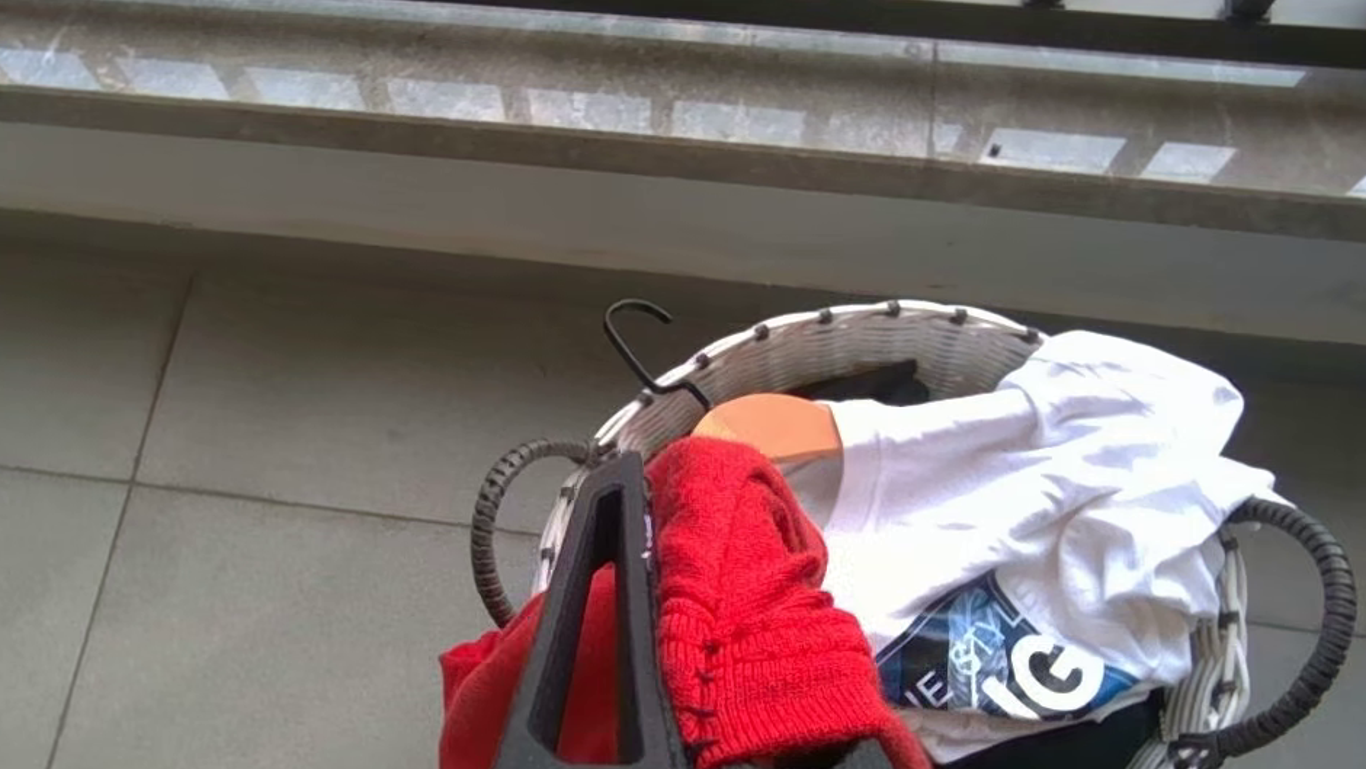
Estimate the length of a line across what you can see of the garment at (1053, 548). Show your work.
True size ~ 18.6 cm
Endpoints: (1002, 382), (1104, 713)
Apparent size = sqrt((1104 - 1002)**2 + (713 - 382)**2) = 346 px
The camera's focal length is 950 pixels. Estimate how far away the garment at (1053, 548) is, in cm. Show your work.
Distance from the camera = focal length * true size / apparent size = 950 * 18.6 / 346 = 51.1 cm
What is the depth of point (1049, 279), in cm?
78.3
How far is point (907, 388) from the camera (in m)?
0.612
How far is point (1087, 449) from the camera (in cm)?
50.7
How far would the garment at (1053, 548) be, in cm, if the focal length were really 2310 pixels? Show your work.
Distance from the camera = focal length * true size / apparent size = 2310 * 18.6 / 346 = 124.2 cm
